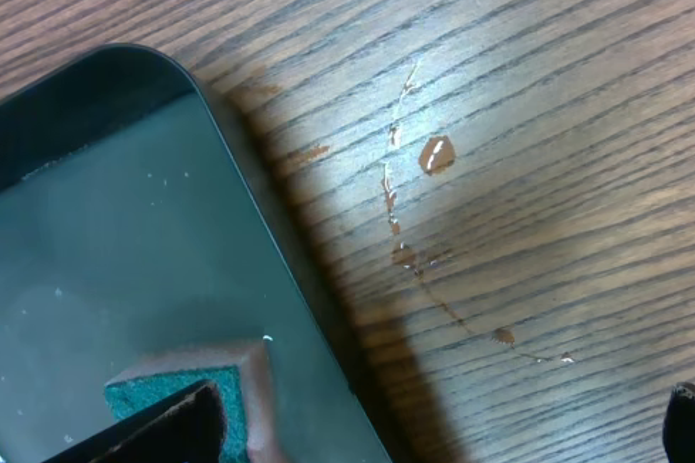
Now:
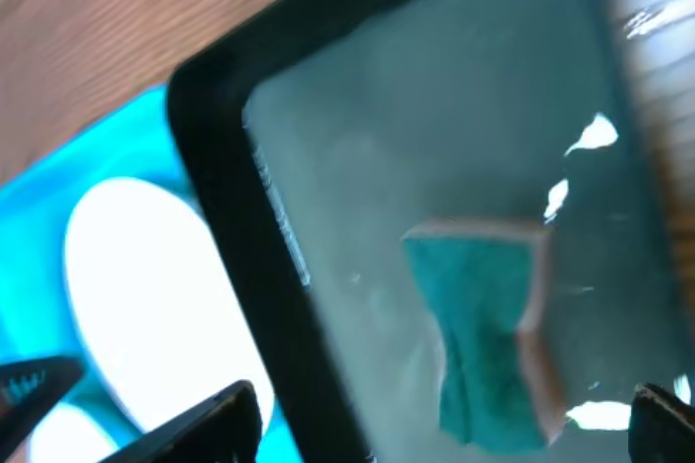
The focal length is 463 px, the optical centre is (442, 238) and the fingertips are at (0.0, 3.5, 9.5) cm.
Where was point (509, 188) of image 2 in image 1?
[212, 312]
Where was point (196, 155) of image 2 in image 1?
out of view
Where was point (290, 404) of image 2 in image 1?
out of view
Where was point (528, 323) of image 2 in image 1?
[255, 441]
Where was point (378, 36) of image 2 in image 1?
[51, 183]
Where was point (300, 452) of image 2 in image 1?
out of view
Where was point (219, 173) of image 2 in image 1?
out of view
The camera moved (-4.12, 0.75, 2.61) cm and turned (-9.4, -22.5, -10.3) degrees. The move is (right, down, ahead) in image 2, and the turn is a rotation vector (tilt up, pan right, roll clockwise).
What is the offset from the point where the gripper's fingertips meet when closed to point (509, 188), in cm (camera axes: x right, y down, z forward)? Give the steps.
Match in image 1: (212, 312)
Lens distortion: small
Corrected for the turn = (212, 312) rotated by (9.4, 22.5, 10.3) degrees = (409, 209)
Parallax in x = 409 - 509 = -100 px
Pixels from centre = 409 - 442 = -33 px
Depth = (focal length * move right - pixels from centre * move ahead) / parallax = (463 * (-4.12) - (-33) * 2.61) / (-100) = (-1907.56 - (-86.13)) / (-100) = -1821.43 / (-100) = 18.2 cm
Right of the camera = (x - centre x) * depth / focal length = (509 - 442) * 18.2 / 463 = 2.6 cm
Down from the camera = (y - centre y) * depth / focal length = (188 - 238) * 18.2 / 463 = -2.0 cm
Offset = (right, down, depth) - fingertips = (2.6, -2.0, 18.2) - (0.0, 3.5, 9.5) = (2.6, -5.5, 8.7) cm
Between the fingers? no
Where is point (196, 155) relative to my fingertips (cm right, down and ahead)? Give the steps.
Match in image 1: out of view, so can't triangulate
Depth by eye ~ 21.1 cm
Right of the camera = (x - centre x) * depth / focal length = (196 - 442) * 21.1 / 463 = -11.2 cm
Down from the camera = (y - centre y) * depth / focal length = (155 - 238) * 21.1 / 463 = -3.8 cm
Offset = (right, down, depth) - fingertips = (-11.2, -3.8, 21.1) - (0.0, 3.5, 9.5) = (-11.2, -7.3, 11.6) cm
Between the fingers? no
